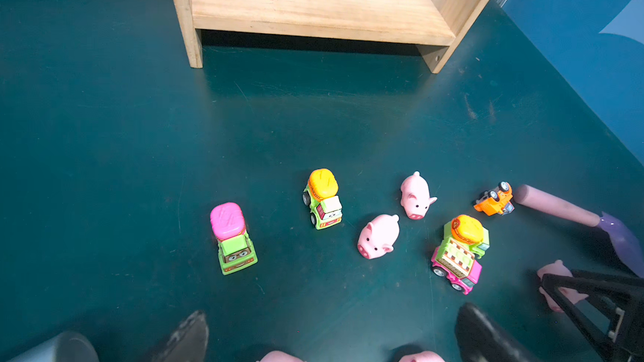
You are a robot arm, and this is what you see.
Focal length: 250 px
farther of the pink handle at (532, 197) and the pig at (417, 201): pink handle
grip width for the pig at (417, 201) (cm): 3
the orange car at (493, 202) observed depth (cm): 31
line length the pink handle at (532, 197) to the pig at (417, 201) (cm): 18
